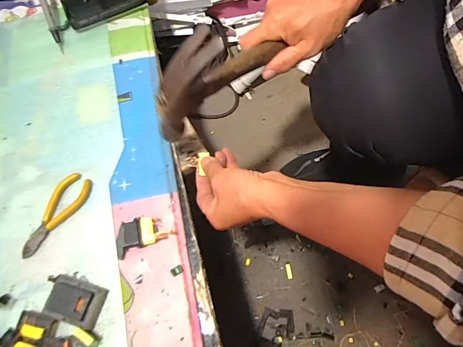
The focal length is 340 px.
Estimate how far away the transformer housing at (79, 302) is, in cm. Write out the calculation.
Edge pixels: (48, 277), (105, 300)
Physical size across the view ≈ 6.4 cm
Size in the image = √((105 − 48)² + (300 − 277)²) = 61 px
Distance from the camera = focal length × physical size / size in the image = 340 × 6.4 / 61 = 35.7 cm
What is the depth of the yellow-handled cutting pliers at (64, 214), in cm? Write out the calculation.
Edge pixels: (91, 180), (21, 257)
Physical size across the view ≈ 12.1 cm
Size in the image = √((91 − 21)² + (257 − 180)²) = 104 px
Distance from the camera = focal length × physical size / size in the image = 340 × 12.1 / 104 = 39.6 cm
